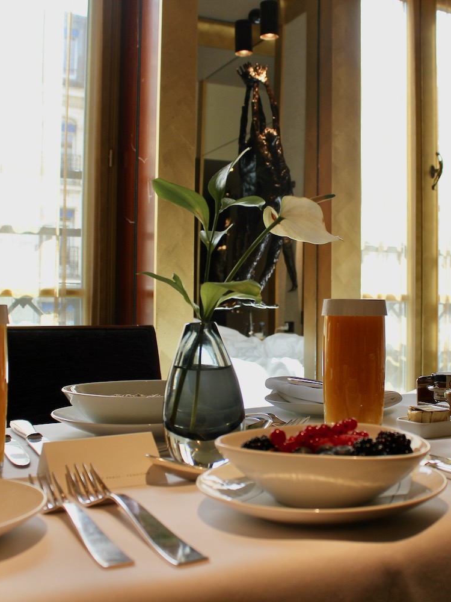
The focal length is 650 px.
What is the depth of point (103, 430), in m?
0.82
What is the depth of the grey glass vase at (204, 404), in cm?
68.0
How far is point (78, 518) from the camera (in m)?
0.46
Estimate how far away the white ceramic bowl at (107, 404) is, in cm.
83.3
